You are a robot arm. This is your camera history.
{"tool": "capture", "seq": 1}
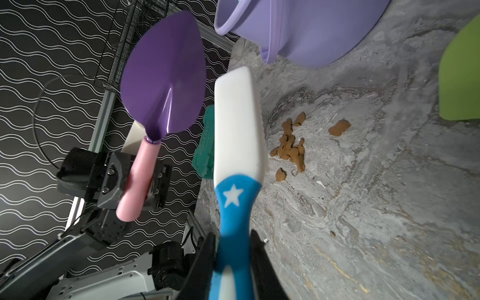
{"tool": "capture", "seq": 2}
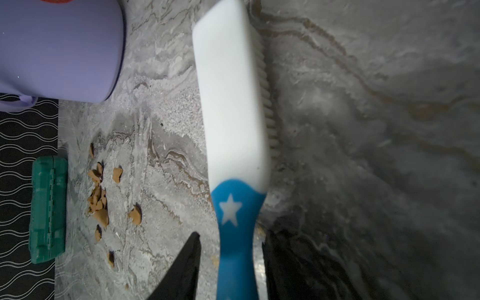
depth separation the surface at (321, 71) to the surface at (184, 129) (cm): 6.6
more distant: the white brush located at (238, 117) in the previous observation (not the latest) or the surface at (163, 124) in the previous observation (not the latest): surface at (163, 124) in the previous observation (not the latest)
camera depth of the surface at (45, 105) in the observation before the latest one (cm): 51.8
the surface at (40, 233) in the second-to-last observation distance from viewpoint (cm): 52.3
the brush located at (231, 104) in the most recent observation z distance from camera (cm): 8.1
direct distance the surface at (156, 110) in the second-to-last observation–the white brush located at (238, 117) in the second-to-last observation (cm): 8.0
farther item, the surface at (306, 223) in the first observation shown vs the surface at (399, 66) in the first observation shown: surface at (306, 223) in the first observation shown
